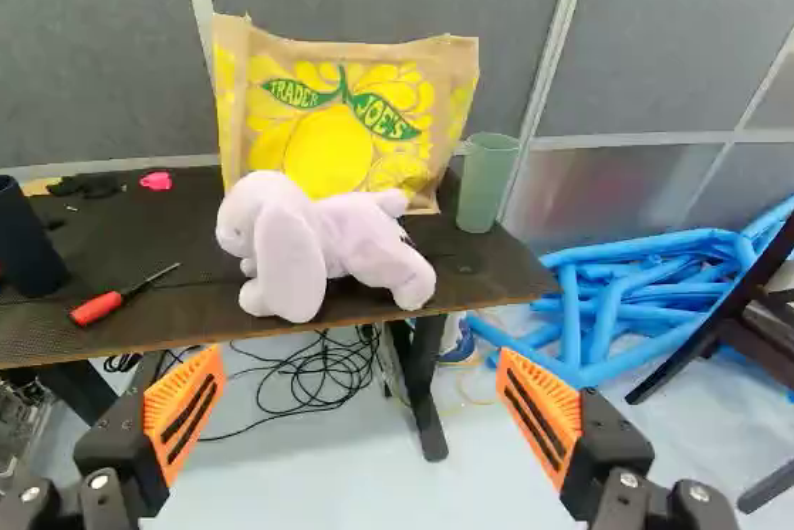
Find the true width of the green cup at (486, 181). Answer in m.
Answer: 0.078 m
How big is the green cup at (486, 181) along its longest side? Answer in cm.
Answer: 18.0 cm
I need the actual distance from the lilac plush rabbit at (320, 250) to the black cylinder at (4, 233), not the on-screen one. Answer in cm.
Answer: 43.9 cm
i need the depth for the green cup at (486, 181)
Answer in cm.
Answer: 60.0 cm
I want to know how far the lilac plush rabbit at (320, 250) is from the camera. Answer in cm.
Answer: 43.4 cm
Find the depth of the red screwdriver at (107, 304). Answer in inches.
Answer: 19.5 in
